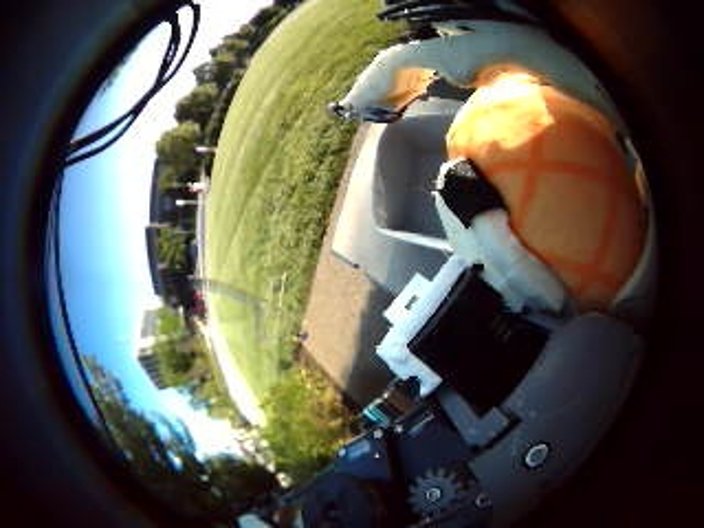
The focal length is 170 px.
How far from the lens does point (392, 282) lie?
0.49 meters

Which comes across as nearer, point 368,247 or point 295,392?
point 368,247

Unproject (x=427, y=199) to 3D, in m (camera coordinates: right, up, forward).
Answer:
(0.191, 0.151, 0.379)

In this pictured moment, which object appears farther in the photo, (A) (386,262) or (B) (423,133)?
(A) (386,262)

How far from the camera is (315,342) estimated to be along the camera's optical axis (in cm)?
171.9

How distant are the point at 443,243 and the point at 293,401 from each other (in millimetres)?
2101

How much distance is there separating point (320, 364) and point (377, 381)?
782 mm

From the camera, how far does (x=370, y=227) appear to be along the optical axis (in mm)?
513

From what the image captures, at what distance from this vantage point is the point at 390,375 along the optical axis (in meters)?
1.14

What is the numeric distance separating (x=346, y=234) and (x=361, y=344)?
1075 mm

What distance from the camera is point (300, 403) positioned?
1.40m

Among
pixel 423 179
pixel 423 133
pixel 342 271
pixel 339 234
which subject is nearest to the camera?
pixel 423 133

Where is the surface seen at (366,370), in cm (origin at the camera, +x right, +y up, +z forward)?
(13.4, -97.8, 129.6)

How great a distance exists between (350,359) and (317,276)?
85.1cm

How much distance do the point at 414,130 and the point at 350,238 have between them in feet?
1.23

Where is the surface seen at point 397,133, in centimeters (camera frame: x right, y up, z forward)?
(9.7, 26.6, 28.9)

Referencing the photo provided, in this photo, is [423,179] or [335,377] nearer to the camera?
[423,179]

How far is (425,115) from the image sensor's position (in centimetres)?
22.0

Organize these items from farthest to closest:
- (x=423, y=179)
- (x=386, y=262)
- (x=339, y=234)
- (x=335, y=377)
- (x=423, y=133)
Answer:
(x=335, y=377)
(x=339, y=234)
(x=386, y=262)
(x=423, y=179)
(x=423, y=133)

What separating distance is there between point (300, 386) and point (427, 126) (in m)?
2.34

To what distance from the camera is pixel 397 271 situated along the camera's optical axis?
18.71 inches

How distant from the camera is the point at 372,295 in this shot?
1183mm

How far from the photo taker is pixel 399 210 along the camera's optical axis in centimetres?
38.9
